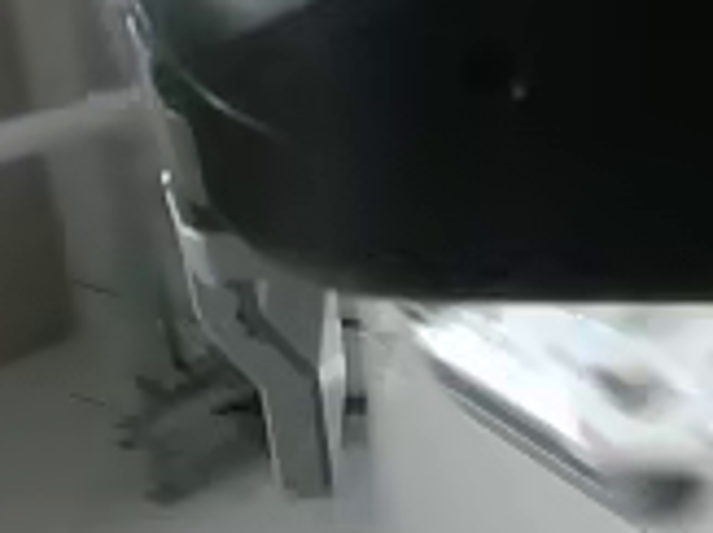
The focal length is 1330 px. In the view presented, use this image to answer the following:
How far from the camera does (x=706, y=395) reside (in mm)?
256

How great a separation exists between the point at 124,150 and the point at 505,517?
0.775 m

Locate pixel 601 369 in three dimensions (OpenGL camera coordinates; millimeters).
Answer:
(51, -21, -271)

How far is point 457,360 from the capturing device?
0.300 m

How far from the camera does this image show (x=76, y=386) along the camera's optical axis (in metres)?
2.667

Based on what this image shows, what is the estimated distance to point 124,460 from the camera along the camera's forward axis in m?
2.358

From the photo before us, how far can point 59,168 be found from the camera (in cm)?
276.8

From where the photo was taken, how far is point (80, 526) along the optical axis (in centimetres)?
216.3

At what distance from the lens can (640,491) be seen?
26.2cm

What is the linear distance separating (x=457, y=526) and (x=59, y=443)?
2.941 feet

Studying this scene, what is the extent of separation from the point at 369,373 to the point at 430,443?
0.132m

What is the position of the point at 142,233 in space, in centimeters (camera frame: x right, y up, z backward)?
(-32.2, 4.7, -206.1)

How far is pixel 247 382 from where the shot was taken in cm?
221.7

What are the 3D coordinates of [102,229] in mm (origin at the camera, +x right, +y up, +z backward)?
(-507, 71, -2746)

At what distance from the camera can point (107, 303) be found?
2.839m
